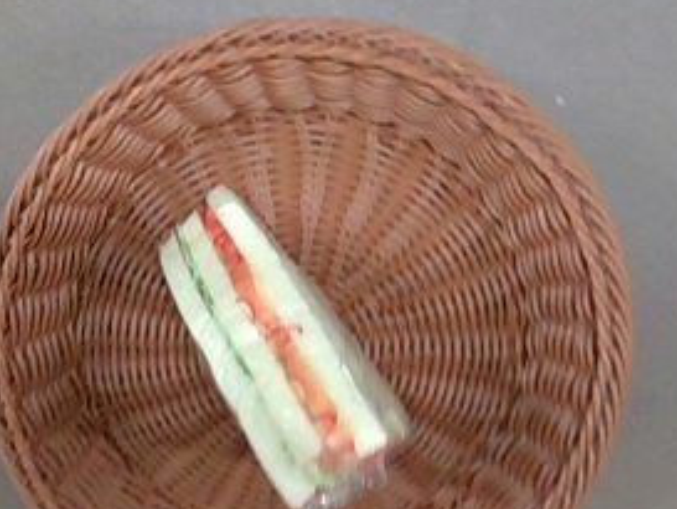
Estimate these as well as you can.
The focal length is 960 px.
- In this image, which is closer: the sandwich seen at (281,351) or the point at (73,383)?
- The sandwich seen at (281,351).
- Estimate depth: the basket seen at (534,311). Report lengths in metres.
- About 0.471 m.
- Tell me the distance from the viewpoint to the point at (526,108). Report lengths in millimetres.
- I'd estimate 415 mm.
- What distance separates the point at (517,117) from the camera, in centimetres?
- Maybe 41.6 cm.
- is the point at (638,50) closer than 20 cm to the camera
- nope
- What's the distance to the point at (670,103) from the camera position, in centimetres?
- It's roughly 47.6 cm from the lens.
